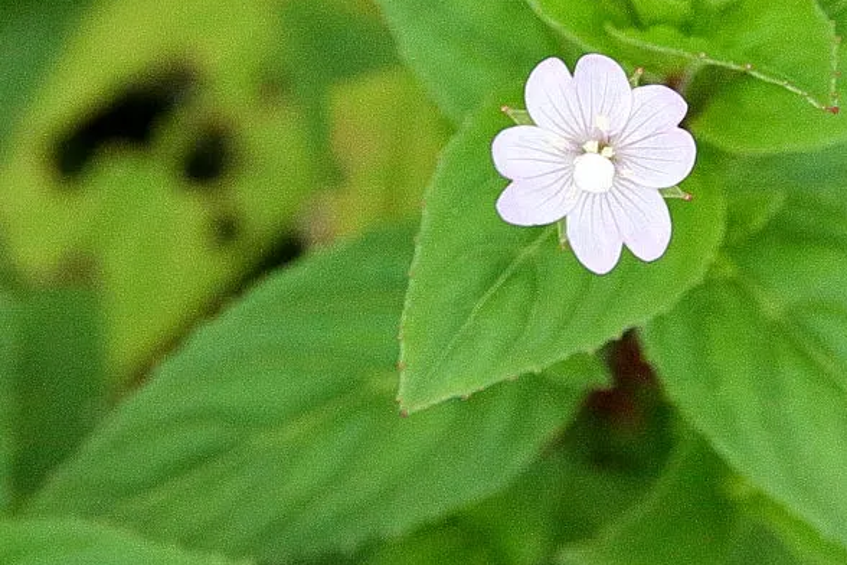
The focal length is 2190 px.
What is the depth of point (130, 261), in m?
0.160
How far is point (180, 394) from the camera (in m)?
0.115
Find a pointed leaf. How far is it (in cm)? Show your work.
Position in the image: (303, 423)
Edge pixels: (35, 496), (575, 384)
Size in pixels = sqrt((575 - 35)**2 + (496 - 384)**2) = 551 px
True size ~ 2.9 cm
Depth = focal length * true size / size in pixels = 2190 * 2.9 / 551 = 11.5 cm
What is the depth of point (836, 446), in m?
0.108
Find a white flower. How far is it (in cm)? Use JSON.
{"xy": [595, 159], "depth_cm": 9.9}
